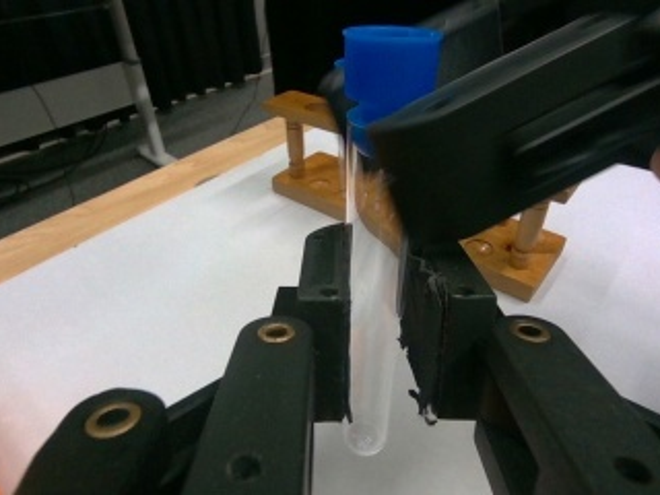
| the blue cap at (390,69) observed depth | 60 mm |
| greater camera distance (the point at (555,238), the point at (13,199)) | the point at (13,199) |
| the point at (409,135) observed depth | 65 mm |
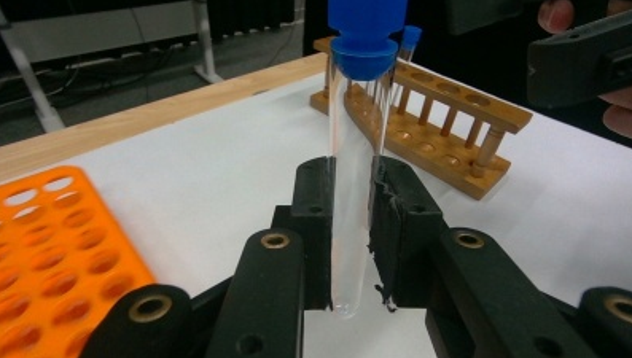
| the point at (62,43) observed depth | 1377 mm |
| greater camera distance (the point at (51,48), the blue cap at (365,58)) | the point at (51,48) |
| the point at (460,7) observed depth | 189 mm |
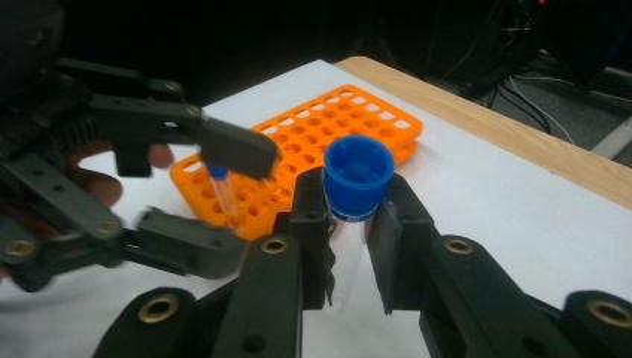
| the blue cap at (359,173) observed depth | 84 mm |
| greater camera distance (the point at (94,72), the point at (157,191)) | the point at (157,191) |
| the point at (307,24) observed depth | 1360 mm |
